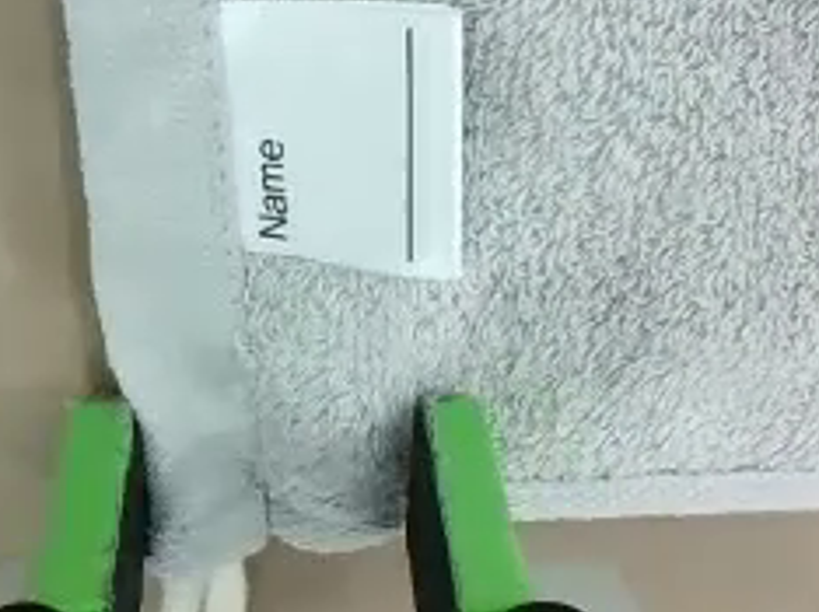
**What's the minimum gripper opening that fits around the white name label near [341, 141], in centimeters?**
It measures about 2.6 centimeters.

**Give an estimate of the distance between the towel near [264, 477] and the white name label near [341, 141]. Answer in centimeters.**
About 4.7 centimeters apart.

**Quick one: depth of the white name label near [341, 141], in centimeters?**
Somewhere near 14.5 centimeters.

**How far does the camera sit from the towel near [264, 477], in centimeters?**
Its depth is about 16.1 centimeters.

